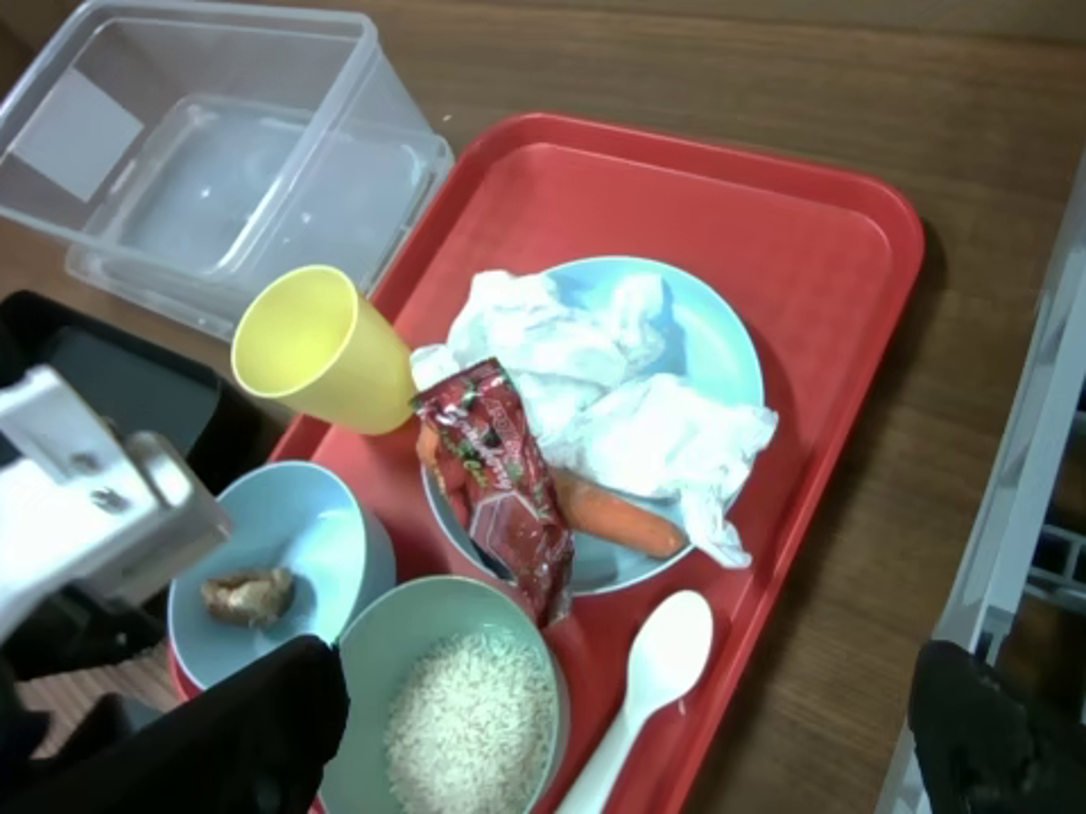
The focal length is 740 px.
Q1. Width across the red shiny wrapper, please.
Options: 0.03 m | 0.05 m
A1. 0.05 m

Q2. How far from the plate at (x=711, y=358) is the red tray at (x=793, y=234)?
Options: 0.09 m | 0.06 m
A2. 0.09 m

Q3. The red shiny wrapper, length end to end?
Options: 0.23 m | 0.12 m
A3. 0.12 m

